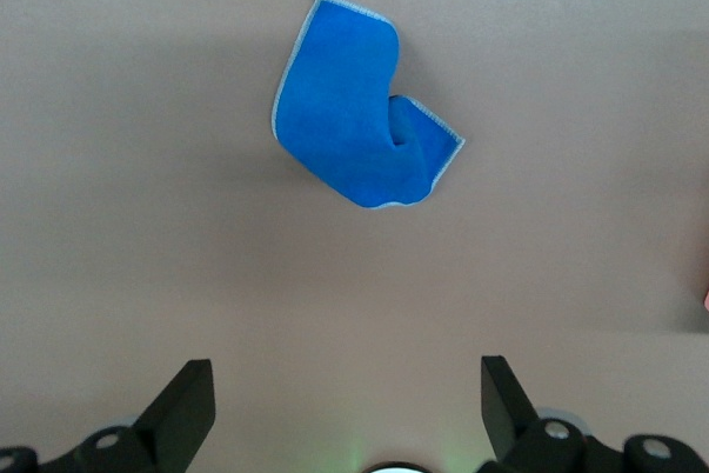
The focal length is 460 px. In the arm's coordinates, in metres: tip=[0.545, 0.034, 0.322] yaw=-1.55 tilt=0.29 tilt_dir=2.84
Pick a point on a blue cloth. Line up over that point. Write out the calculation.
Blue cloth: pixel (380, 148)
Going straight down, the gripper lands at: (389, 158)
Error right in the image ≈ -0.008 m
Error up in the image ≈ 0.011 m
Image right, in the arm's axes = (cos(yaw), sin(yaw)) = (cos(-1.55), sin(-1.55)) = (0.021, -1.000)
Image up, in the arm's axes = (-sin(yaw), cos(yaw)) = (1.000, 0.021)
Move = error right × image right + error up × image up = -0.008 × (0.021, -1.000) + 0.011 × (1.000, 0.021) = (0.011, 0.008) m
New position = tip + move = (0.545, 0.034) + (0.011, 0.008) = (0.556, 0.042) m
Distance to move = √(0.011² + 0.008²) = 0.014 m
Lined up to begin with (within 0.02 m)? 0.014 < 0.02, so yes
